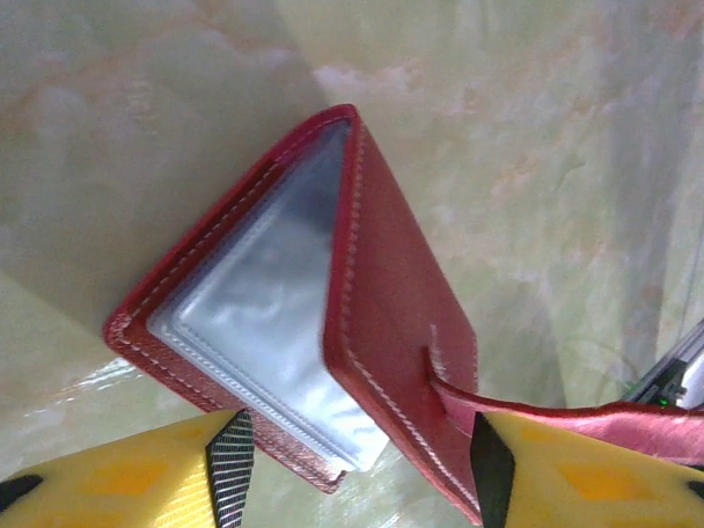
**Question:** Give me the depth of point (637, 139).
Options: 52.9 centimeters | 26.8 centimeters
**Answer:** 26.8 centimeters

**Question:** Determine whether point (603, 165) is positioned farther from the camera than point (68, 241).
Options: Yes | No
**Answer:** Yes

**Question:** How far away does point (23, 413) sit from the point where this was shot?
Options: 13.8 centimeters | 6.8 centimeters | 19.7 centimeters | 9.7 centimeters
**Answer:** 9.7 centimeters

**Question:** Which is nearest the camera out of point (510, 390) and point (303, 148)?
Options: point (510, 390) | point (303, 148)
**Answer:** point (303, 148)

